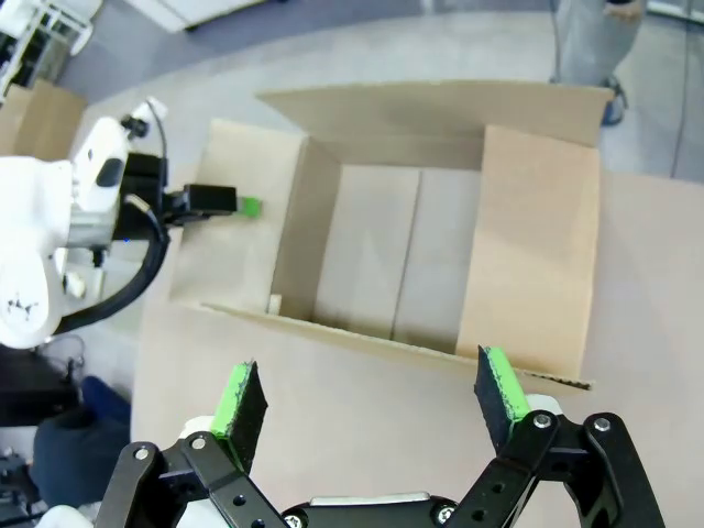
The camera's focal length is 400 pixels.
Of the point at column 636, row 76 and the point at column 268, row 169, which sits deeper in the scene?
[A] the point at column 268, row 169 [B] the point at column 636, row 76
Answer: B
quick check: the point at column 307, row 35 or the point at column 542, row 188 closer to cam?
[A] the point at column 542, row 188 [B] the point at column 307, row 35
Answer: A
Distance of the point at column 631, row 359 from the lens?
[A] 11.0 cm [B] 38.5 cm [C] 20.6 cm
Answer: B
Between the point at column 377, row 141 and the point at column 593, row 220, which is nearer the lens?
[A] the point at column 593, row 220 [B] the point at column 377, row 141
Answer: A
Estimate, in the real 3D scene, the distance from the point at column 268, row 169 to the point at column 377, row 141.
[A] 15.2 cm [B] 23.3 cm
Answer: A
